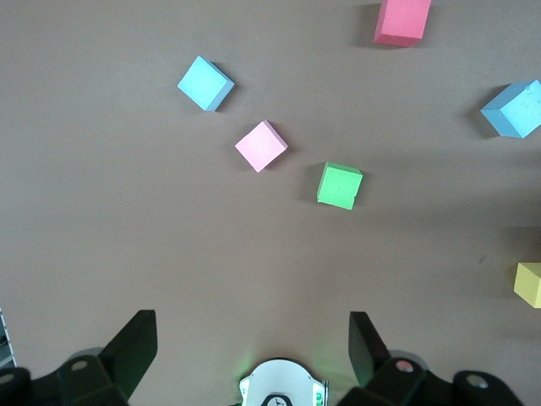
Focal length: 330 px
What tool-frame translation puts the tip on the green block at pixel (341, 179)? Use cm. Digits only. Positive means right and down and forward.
(+12.1, -7.3, +38.4)
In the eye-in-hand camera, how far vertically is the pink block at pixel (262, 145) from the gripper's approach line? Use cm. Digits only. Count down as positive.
-12.8
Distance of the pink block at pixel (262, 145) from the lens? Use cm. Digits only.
53.9
